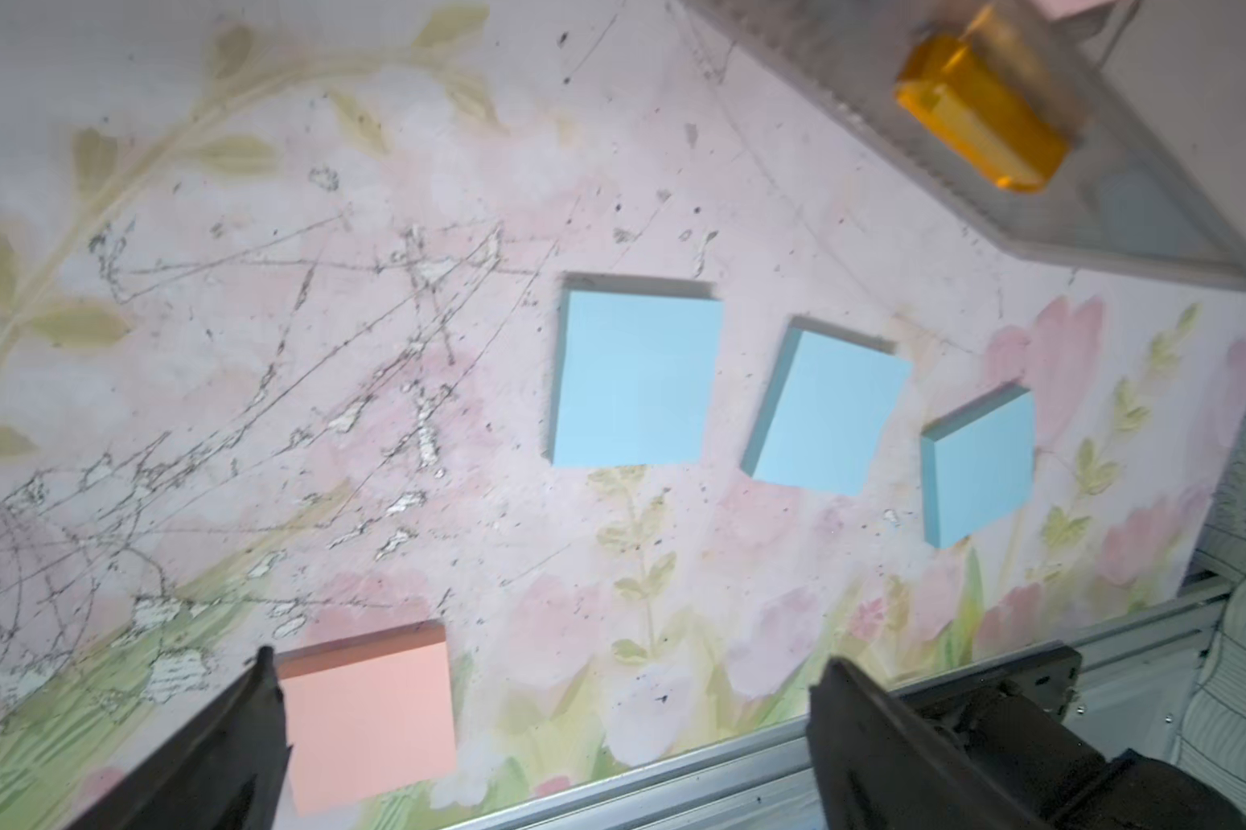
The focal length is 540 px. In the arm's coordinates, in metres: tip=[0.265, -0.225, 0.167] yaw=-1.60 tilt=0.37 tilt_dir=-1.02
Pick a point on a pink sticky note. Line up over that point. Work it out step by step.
Pink sticky note: at (364, 689)
Going straight down, the gripper lands at: (441, 415)
Error right in the image ~ -0.043 m
Error up in the image ~ -0.118 m
Image right, in the arm's axes = (cos(yaw), sin(yaw)) = (cos(-1.60), sin(-1.60)) = (-0.029, -1.000)
Image up, in the arm's axes = (-sin(yaw), cos(yaw)) = (1.000, -0.029)
Move = error right * image right + error up * image up = -0.043 * (-0.029, -1.000) + (-0.118) * (1.000, -0.029) = (-0.117, 0.046) m
Target = tip + move = (0.265, -0.225) + (-0.117, 0.046) = (0.148, -0.179) m
Distance to move = sqrt((-0.117)**2 + 0.046**2) = 0.126 m
Lined up before the move (within 0.02 m)? 0.126 >= 0.02, so no
